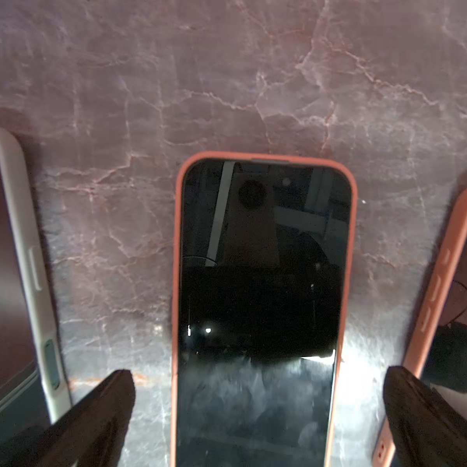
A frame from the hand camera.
**fingertips to the phone at pixel (265, 211) under 10 centimeters? (Y/N)**
Y

